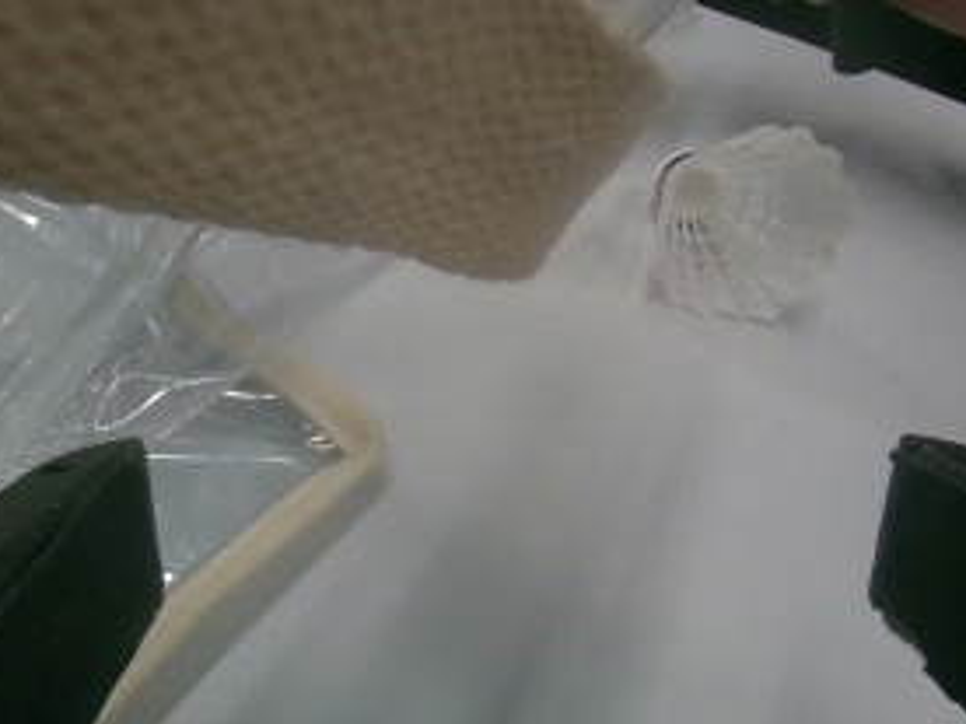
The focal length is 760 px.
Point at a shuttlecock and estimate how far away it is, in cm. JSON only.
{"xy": [747, 218], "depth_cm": 27.3}
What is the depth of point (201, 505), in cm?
16.0
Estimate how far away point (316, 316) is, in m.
0.21
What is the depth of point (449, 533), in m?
0.17
